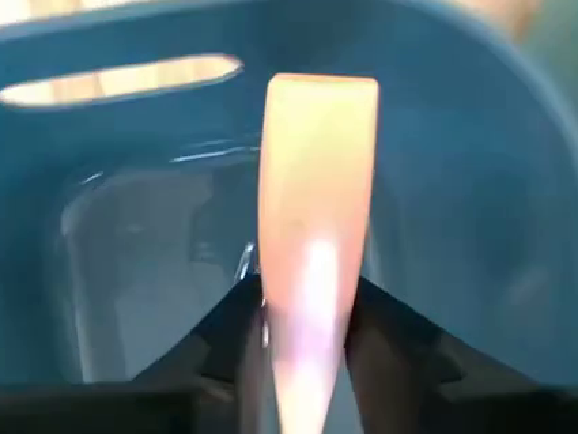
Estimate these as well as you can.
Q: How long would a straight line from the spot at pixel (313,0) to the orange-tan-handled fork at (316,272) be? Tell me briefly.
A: That's roughly 0.049 meters.
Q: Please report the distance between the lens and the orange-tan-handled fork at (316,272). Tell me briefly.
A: I'd estimate 0.087 meters.
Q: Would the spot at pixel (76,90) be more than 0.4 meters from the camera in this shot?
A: No
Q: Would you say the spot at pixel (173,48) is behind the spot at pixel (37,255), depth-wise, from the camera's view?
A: No
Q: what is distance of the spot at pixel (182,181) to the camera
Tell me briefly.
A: Estimated at 0.195 meters.
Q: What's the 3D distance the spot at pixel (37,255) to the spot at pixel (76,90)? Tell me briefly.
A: Just about 0.076 meters.
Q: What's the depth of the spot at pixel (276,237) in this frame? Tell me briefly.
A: I'd estimate 0.086 meters.
